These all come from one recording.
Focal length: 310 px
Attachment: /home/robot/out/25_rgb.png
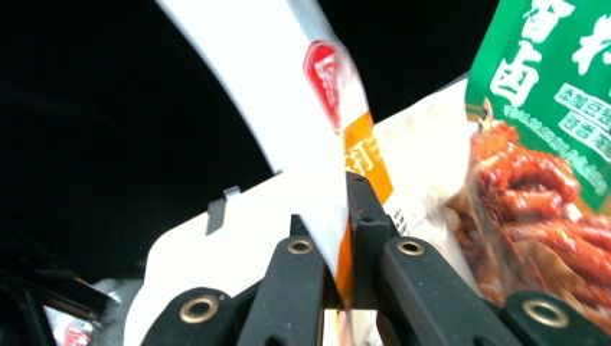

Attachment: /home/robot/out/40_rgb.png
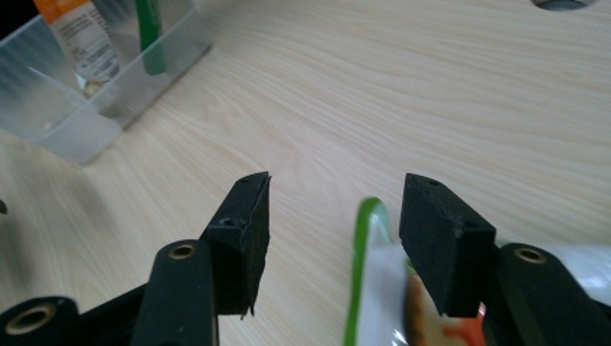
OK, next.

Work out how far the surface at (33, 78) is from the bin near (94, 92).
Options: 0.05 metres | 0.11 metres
0.11 metres
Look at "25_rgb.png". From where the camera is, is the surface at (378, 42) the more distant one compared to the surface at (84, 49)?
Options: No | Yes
Yes
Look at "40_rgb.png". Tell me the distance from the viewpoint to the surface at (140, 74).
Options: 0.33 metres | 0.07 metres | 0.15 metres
0.33 metres
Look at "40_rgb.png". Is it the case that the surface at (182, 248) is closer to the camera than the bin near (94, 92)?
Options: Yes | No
Yes
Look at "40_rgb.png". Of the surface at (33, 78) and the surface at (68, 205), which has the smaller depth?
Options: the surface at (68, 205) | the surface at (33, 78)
the surface at (68, 205)
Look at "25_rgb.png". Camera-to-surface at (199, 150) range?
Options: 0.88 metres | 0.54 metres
0.88 metres
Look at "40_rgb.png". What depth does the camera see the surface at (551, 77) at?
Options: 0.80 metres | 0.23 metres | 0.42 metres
0.23 metres
